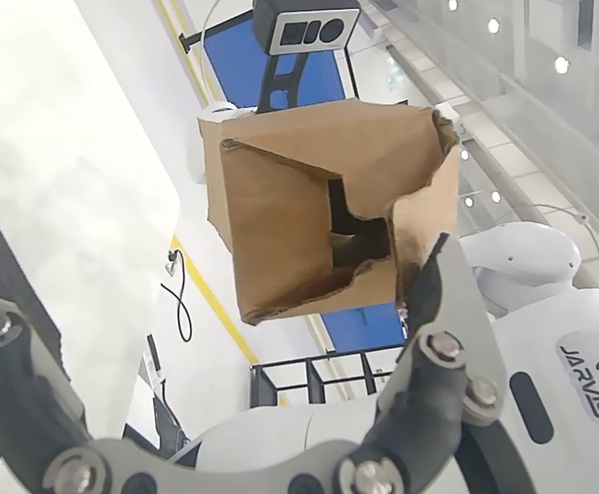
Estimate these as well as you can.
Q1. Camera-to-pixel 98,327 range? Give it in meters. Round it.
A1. 0.46 meters.

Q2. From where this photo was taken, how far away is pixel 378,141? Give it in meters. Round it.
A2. 0.14 meters.

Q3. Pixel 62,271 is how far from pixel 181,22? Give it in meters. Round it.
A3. 2.90 meters.

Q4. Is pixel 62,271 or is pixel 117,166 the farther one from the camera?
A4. Pixel 117,166.

